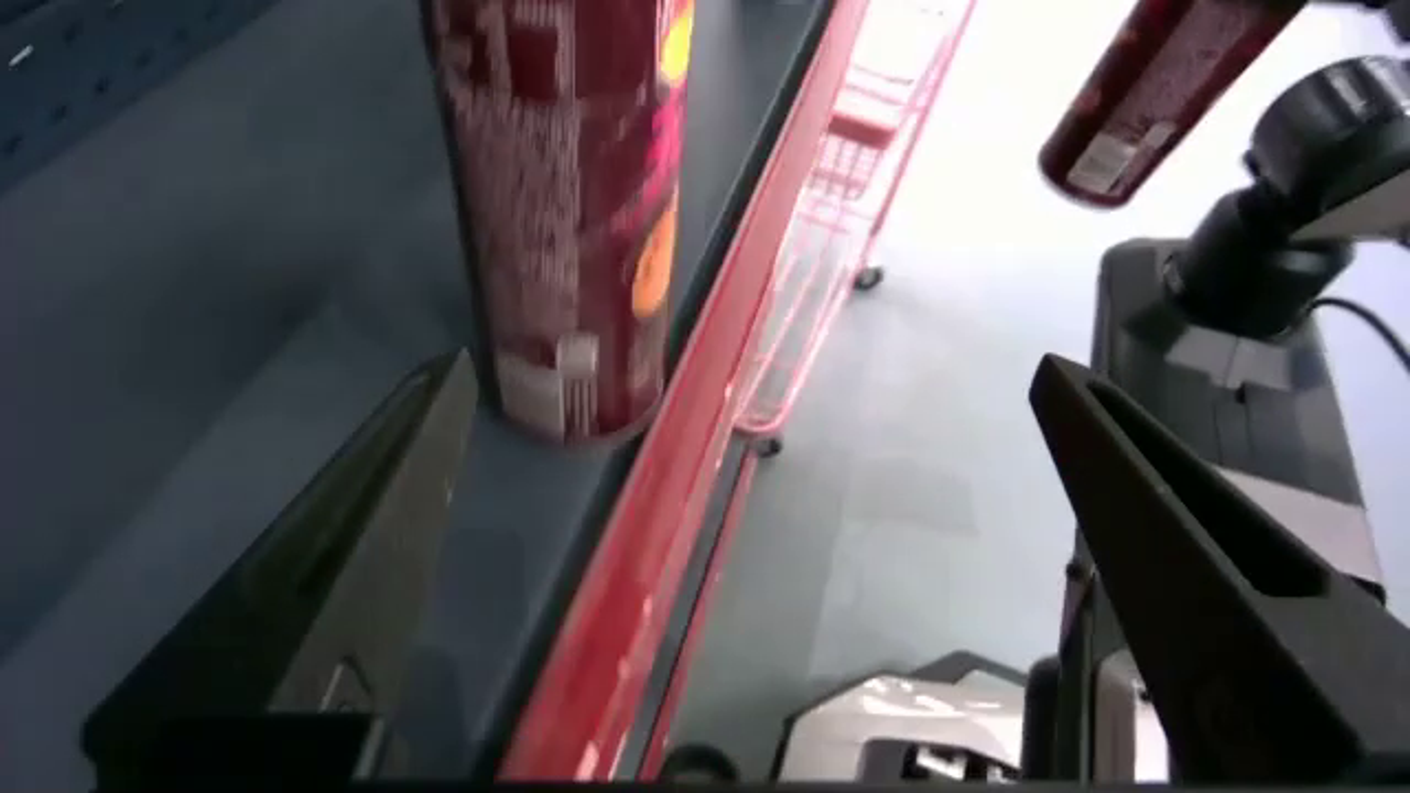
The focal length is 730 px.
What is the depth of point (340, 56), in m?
0.386
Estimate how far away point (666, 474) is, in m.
0.280
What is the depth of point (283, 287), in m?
0.295
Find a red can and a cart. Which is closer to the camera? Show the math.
Red can: at (560, 69), depth ≈ 15.3 cm
Cart: at (820, 267), depth ≈ 160.5 cm
Compare the depths: 15.3 < 160.5
Answer: red can
